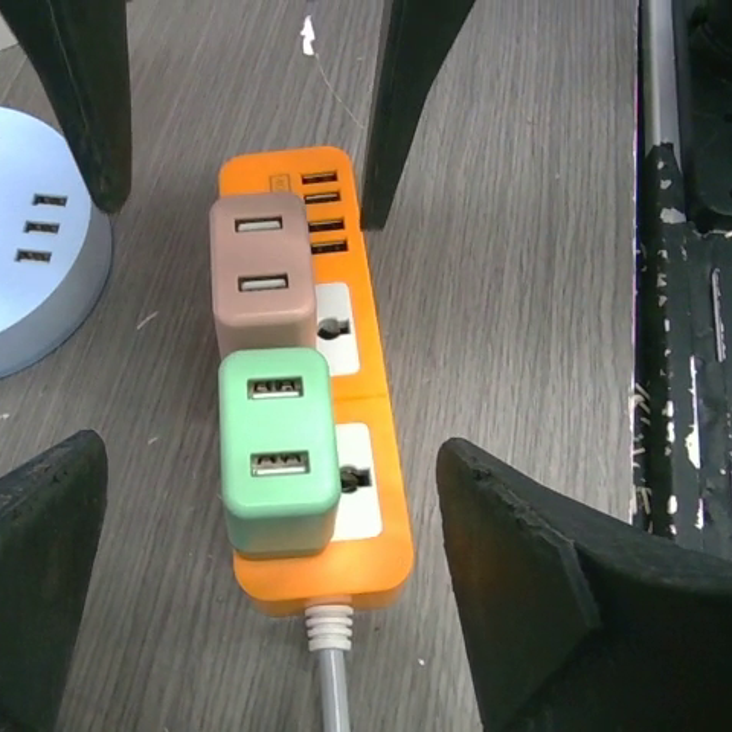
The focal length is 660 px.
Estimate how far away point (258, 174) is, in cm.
23.8
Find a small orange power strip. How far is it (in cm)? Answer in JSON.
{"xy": [360, 571], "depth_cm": 17.3}
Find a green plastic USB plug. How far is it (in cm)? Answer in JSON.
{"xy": [279, 468], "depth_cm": 14.2}
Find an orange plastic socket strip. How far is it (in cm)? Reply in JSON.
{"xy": [311, 171], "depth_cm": 23.7}
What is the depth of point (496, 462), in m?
0.121
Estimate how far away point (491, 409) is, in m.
0.224
